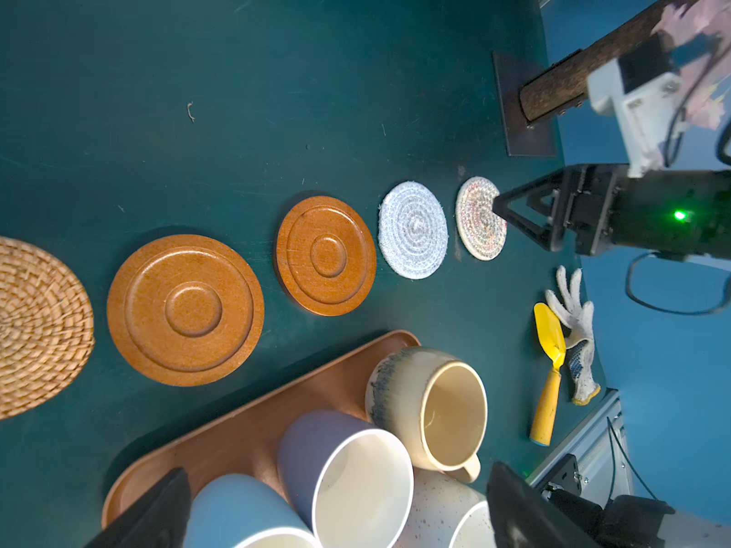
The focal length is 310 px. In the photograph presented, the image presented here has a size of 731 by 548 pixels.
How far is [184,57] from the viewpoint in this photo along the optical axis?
0.781 ft

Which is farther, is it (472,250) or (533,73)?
(533,73)

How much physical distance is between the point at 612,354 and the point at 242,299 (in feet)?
2.316

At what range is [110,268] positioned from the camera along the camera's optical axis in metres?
0.201

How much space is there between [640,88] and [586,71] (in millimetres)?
239

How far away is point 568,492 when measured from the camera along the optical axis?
0.469 m

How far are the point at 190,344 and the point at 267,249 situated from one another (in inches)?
3.79

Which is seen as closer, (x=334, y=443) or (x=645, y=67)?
(x=334, y=443)

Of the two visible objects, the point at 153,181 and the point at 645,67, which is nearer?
the point at 153,181

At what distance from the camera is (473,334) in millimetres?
417

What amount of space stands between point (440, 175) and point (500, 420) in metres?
0.325

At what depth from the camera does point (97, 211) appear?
200mm

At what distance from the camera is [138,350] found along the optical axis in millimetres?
201

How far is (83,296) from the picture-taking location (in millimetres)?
189

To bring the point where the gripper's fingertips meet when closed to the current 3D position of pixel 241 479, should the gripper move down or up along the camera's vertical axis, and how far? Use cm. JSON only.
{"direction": "down", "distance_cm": 9.6}

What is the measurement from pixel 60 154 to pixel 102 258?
69 millimetres

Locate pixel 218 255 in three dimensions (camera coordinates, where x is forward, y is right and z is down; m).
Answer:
(0.235, -0.118, -0.013)

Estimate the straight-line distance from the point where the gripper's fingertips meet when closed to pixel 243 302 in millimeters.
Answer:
180

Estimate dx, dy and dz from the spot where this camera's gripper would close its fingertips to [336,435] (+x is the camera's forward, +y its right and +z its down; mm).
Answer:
(123, -13, 56)

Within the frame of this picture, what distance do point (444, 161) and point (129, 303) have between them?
1.201ft

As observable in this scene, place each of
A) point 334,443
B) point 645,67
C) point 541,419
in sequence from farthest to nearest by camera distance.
point 541,419 → point 645,67 → point 334,443

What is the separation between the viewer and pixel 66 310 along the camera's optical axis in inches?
7.20

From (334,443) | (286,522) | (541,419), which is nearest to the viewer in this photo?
(286,522)

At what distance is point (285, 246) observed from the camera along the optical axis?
0.883 feet

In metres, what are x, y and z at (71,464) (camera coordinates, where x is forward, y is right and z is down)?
(0.182, -0.195, 0.118)

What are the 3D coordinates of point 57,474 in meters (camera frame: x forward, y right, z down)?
(0.178, -0.201, 0.123)

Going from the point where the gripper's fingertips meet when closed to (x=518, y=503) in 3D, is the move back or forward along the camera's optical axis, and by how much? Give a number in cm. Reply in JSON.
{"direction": "back", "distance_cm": 1.7}
